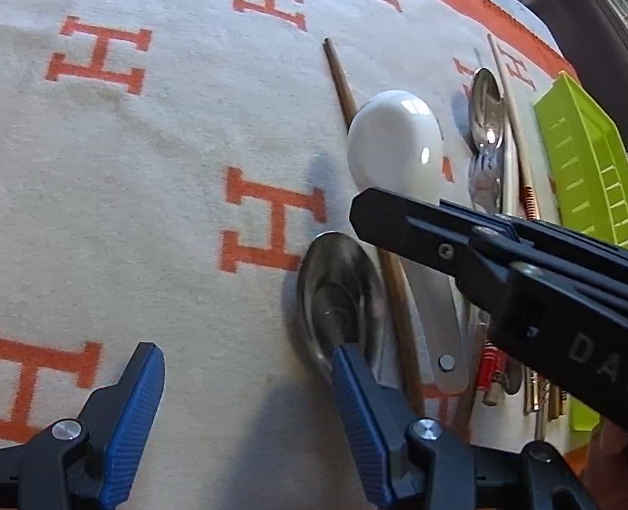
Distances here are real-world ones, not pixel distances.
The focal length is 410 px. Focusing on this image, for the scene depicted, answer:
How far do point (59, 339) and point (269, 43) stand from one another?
0.582 ft

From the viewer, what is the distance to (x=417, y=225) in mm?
122

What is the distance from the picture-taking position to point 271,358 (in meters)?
0.150

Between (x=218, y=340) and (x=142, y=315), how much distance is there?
0.029 metres

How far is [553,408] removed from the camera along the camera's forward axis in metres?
0.217

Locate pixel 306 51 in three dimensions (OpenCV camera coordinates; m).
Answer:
(-0.001, -0.113, 0.209)

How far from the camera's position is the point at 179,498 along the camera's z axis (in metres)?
0.119

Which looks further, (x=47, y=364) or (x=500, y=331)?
(x=47, y=364)

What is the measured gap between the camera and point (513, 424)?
200 mm

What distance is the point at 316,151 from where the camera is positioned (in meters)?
0.189

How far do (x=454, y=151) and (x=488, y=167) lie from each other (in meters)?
0.026

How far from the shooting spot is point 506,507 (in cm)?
7.1

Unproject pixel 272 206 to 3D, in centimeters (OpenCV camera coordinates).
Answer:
(-1.7, -2.1, 16.9)

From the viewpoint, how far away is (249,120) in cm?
17.7

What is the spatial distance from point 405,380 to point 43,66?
0.216 m

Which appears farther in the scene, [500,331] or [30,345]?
[30,345]

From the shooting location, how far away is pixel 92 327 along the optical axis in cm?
12.3

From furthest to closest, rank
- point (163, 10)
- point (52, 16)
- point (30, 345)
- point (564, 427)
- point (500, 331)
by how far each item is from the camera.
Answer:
point (564, 427)
point (163, 10)
point (52, 16)
point (30, 345)
point (500, 331)

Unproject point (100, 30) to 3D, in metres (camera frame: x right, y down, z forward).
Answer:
(-0.100, -0.110, 0.156)

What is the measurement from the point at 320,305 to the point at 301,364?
0.080ft

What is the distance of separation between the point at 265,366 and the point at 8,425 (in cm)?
9.7

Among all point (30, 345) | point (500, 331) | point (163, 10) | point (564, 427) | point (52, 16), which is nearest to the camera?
point (500, 331)
